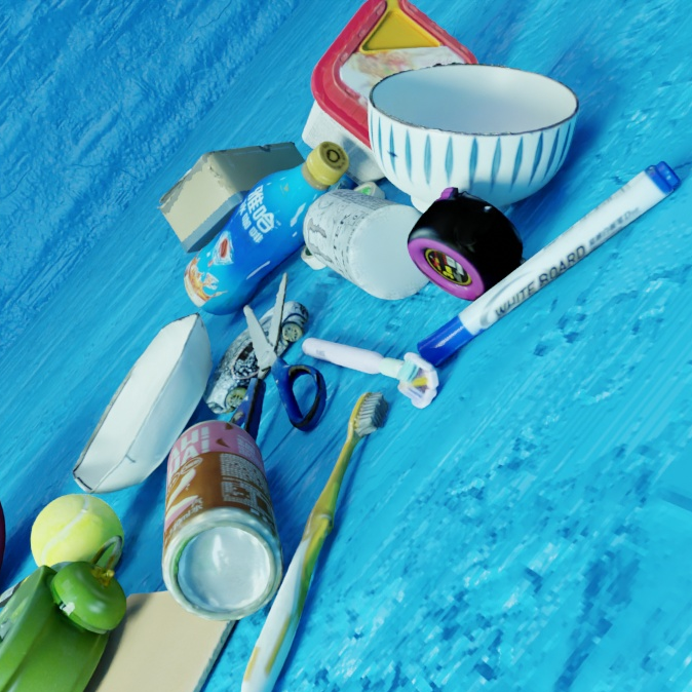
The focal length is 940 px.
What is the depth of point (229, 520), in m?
0.47
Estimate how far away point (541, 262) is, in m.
0.45
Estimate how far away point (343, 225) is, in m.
0.77
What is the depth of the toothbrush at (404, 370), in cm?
55.8
